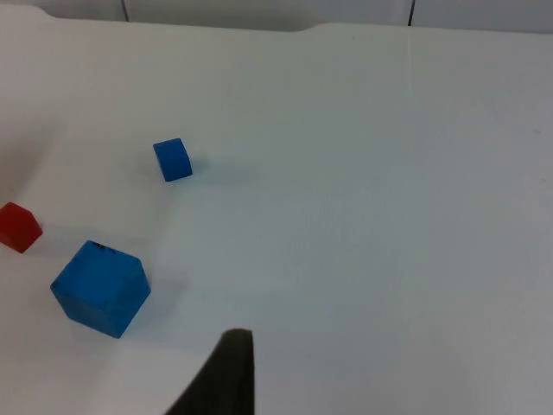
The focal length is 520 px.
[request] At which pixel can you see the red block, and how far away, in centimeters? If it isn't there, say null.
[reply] (18,226), 46 centimetres
